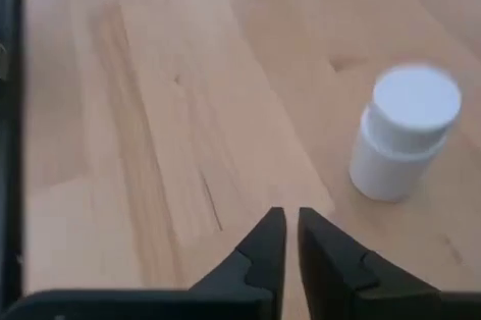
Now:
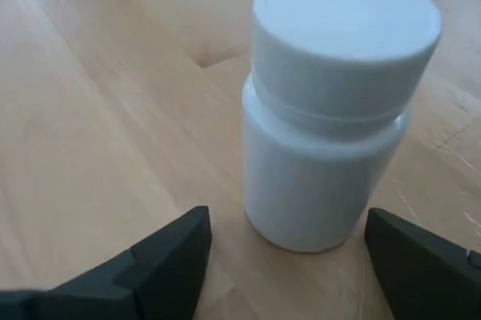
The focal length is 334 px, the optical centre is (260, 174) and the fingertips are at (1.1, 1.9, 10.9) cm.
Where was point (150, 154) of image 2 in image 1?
[298, 128]
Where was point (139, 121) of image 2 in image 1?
[292, 106]
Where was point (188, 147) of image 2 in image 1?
[321, 127]
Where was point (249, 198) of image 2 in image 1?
[356, 170]
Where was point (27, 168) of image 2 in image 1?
[236, 128]
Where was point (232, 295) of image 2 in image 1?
[334, 212]
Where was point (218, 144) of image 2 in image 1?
[339, 127]
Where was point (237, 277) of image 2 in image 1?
[337, 204]
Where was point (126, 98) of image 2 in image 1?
[284, 89]
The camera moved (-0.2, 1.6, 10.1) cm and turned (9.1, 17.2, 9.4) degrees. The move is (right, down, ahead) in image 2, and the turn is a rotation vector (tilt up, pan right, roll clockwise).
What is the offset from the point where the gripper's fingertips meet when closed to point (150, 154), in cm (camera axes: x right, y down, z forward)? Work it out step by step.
In image 1: (298, 128)
Lens distortion: small
Without the rotation = (298, 128) rotated by (-9.1, -17.2, -9.4) degrees = (193, 184)
Parallax in x = 193 − 150 = 43 px
Pixels from centre = 193 − 260 = -67 px
Depth = (focal length × move right − pixels from centre × move ahead) ÷ parallax = (334 × (-0.2) − (-67) × 10.1) ÷ 43 = (-66.8 − (-676.7)) ÷ 43 = 609.9 ÷ 43 = 14.2 cm
Right of the camera = (x − centre x) × depth ÷ focal length = (150 − 260) × 14.2 ÷ 334 = -4.7 cm
Down from the camera = (y − centre y) × depth ÷ focal length = (154 − 174) × 14.2 ÷ 334 = -0.9 cm
From the fingertips = (right, down, depth) − fingertips = (-4.7, -0.9, 14.2) − (1.1, 1.9, 10.9) = (-5.8, -2.8, 3.3) cm
Between the fingers? no
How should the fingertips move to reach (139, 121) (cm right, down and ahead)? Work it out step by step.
In image 1: (292, 106)
Lens distortion: small
Without the rotation = (292, 106) rotated by (-9.1, -17.2, -9.4) degrees = (184, 163)
Parallax in x = 184 − 139 = 45 px
Pixels from centre = 184 − 260 = -76 px
Depth = (focal length × move right − pixels from centre × move ahead) ÷ parallax = (334 × (-0.2) − (-76) × 10.1) ÷ 45 = (-66.8 − (-767.6)) ÷ 45 = 700.8 ÷ 45 = 15.6 cm
Right of the camera = (x − centre x) × depth ÷ focal length = (139 − 260) × 15.6 ÷ 334 = -5.7 cm
Down from the camera = (y − centre y) × depth ÷ focal length = (121 − 174) × 15.6 ÷ 334 = -2.5 cm
From the fingertips = (right, down, depth) − fingertips = (-5.7, -2.5, 15.6) − (1.1, 1.9, 10.9) = (-6.8, -4.4, 4.7) cm
Between the fingers? no
